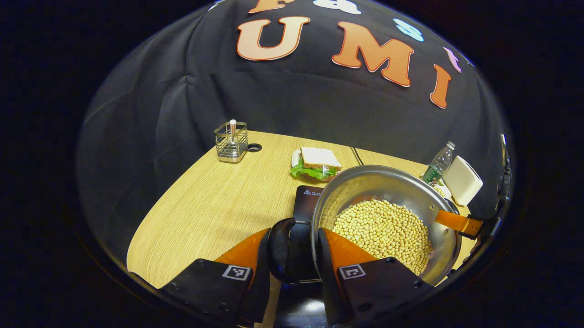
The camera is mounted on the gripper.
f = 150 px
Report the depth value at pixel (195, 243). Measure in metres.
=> 0.18 metres
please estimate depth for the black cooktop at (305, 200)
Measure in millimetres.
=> 258 millimetres
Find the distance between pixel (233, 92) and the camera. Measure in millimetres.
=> 554 millimetres
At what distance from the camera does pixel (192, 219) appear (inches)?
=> 9 inches
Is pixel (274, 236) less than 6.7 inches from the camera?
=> Yes
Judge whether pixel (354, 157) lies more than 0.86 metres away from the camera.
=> No
